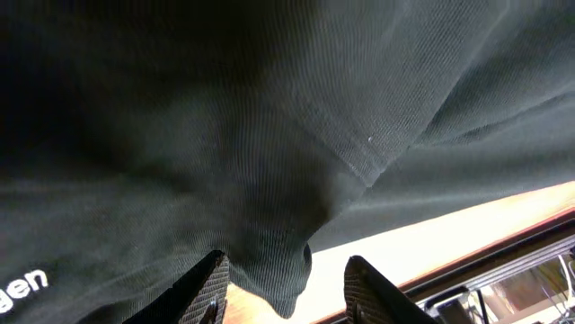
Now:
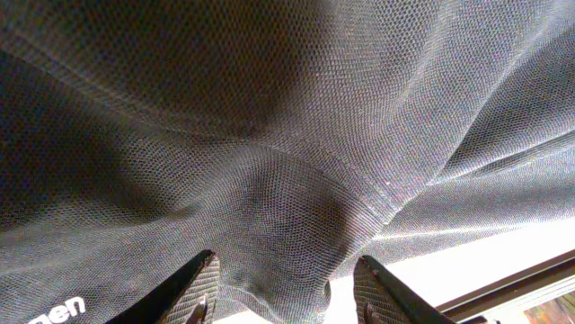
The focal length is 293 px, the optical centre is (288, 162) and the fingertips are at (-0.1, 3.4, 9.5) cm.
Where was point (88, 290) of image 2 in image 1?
[49, 262]
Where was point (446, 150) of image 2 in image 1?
[433, 105]
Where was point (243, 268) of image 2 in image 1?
[219, 236]
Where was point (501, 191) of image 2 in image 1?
[486, 158]
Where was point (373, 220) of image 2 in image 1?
[354, 181]
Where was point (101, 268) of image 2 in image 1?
[63, 238]
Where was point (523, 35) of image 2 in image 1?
out of view
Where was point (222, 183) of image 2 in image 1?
[188, 137]
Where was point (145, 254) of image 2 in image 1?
[111, 222]
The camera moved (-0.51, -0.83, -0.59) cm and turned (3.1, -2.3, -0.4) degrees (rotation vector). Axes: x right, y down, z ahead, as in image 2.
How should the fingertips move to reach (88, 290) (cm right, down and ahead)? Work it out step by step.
Same point in image 1: (49, 262)
Lens distortion: small
Corrected for the turn = (49, 262) rotated by (-3.1, 2.3, 0.4) degrees = (63, 275)
Parallax in x = 63 - 88 = -25 px
Pixels from centre = 63 - 288 = -225 px
Depth = (focal length · move right - pixels from centre · move ahead) / parallax = (293 · (-0.51) - (-225) · (-0.59)) / (-25) = (-149.43 - 132.75) / (-25) = -282.18 / (-25) = 11.3 cm
Right of the camera = (x - centre x) · depth / focal length = (88 - 288) · 11.3 / 293 = -7.7 cm
Down from the camera = (y - centre y) · depth / focal length = (290 - 162) · 11.3 / 293 = 4.9 cm
From the fingertips = (right, down, depth) - fingertips = (-7.7, 4.9, 11.3) - (-0.1, 3.4, 9.5) = (-7.6, 1.5, 1.8) cm
Between the fingers? no
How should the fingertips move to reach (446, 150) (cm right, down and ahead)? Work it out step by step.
Same point in image 1: (433, 105)
Lens distortion: small
Corrected for the turn = (433, 105) rotated by (-3.1, 2.3, 0.4) degrees = (447, 121)
Parallax in y = 121 - 150 = -29 px
Pixels from centre = 121 - 162 = -41 px
Depth = (focal length · move down - pixels from centre · move ahead) / parallax = (293 · (-0.83) - (-41) · (-0.59)) / (-29) = (-243.19 - 24.19) / (-29) = -267.38 / (-29) = 9.2 cm
Right of the camera = (x - centre x) · depth / focal length = (446 - 288) · 9.2 / 293 = 5.0 cm
Down from the camera = (y - centre y) · depth / focal length = (150 - 162) · 9.2 / 293 = -0.4 cm
From the fingertips = (right, down, depth) - fingertips = (5.0, -0.4, 9.2) - (-0.1, 3.4, 9.5) = (5.1, -3.8, -0.3) cm
Between the fingers? no
